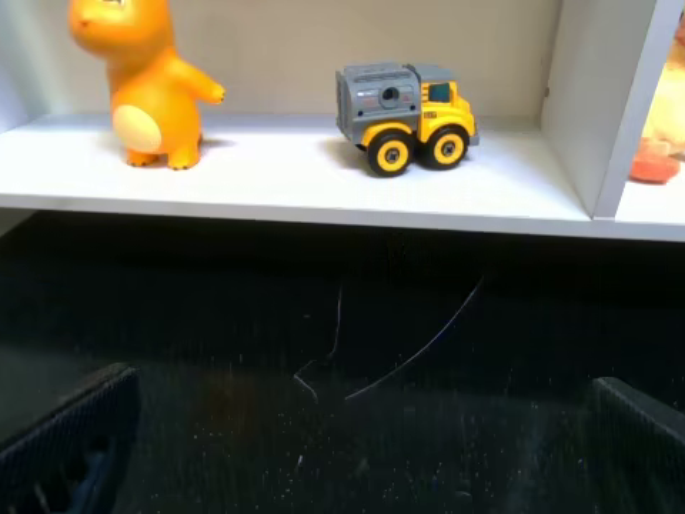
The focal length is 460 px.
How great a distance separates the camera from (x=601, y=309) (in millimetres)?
344

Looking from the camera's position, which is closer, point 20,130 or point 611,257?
point 611,257

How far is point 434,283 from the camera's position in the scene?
37.7 centimetres

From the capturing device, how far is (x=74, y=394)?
0.08m

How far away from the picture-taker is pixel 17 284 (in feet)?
1.30

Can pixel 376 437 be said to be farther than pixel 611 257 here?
No

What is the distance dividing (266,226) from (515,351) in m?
0.26

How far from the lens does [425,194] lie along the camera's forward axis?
31.1cm

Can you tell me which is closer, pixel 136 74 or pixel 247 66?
pixel 136 74

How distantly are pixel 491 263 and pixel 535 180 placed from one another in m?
0.09

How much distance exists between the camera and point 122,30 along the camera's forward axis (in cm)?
29.5

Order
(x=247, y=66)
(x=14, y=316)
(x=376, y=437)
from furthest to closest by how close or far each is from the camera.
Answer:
(x=247, y=66)
(x=14, y=316)
(x=376, y=437)

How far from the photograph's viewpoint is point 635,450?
3.19 inches

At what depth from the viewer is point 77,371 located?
310 mm

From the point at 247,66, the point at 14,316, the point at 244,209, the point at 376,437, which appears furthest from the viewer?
the point at 247,66

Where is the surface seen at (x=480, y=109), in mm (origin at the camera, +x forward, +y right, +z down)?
(439, 130, -140)

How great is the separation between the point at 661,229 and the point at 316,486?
9.71 inches

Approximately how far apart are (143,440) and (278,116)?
1.067 feet

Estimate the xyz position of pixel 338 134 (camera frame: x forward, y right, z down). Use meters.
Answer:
(0.415, -0.003, -0.109)

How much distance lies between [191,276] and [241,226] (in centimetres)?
8.7

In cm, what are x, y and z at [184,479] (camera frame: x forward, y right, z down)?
(24.4, -8.4, 11.8)

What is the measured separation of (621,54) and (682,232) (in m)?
0.11

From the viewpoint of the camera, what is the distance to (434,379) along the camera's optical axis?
29.5cm
